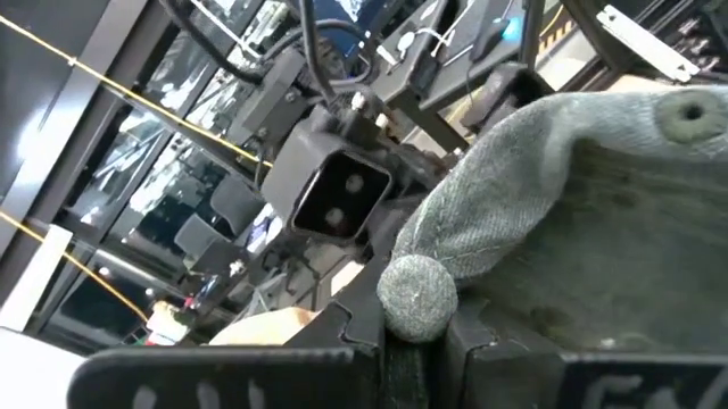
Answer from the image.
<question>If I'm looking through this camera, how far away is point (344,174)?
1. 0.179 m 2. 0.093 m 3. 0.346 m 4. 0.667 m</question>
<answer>1. 0.179 m</answer>
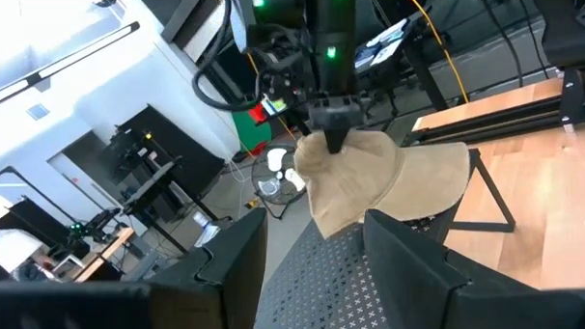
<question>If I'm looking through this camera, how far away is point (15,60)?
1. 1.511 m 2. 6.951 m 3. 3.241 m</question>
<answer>3. 3.241 m</answer>
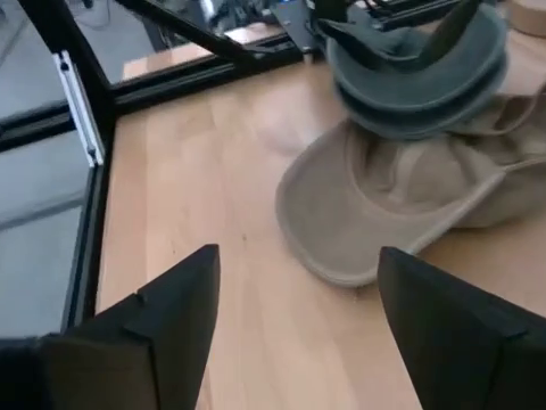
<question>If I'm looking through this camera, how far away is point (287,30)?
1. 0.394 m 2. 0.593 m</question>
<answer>2. 0.593 m</answer>
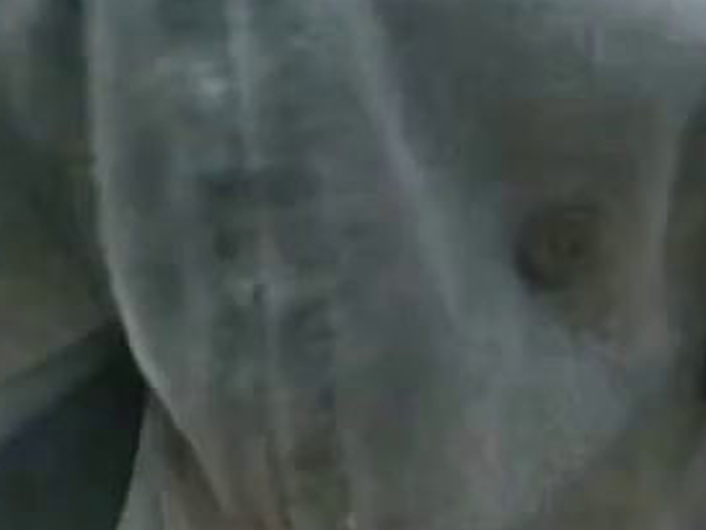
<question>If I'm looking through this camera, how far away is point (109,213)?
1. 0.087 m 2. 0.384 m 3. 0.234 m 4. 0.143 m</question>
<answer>1. 0.087 m</answer>
